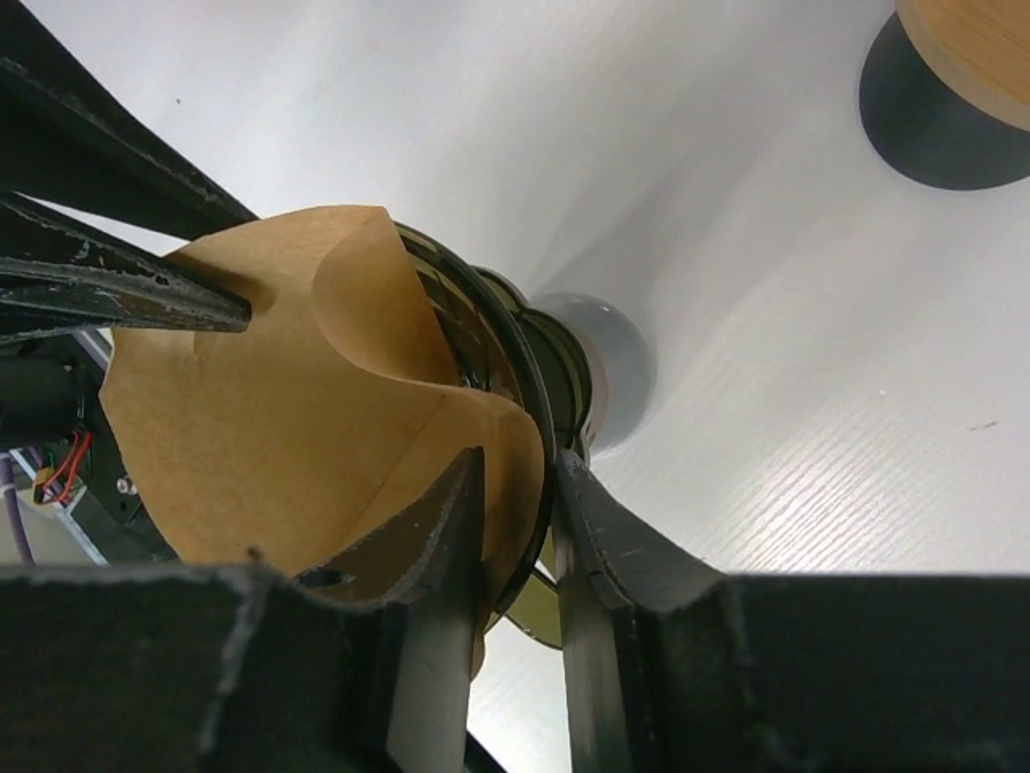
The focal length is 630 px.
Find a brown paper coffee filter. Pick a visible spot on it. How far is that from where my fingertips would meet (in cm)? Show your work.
Where the fingertips would meet: at (508, 455), depth ≈ 14.9 cm
Brown paper coffee filter: at (277, 438), depth ≈ 16.2 cm
Forward = object depth − fingertip depth = 16.2 − 14.9 = 1.3 cm
Right of the fingertips ≈ -5.9 cm
Down from the fingertips ≈ -0.3 cm
Straight-line distance = √(forward² + right² + down²) = √(1.3² + (-5.9)² + (-0.3)²) = 6.0 cm
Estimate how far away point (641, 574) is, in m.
0.077
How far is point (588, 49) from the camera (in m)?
0.316
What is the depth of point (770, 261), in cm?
29.6
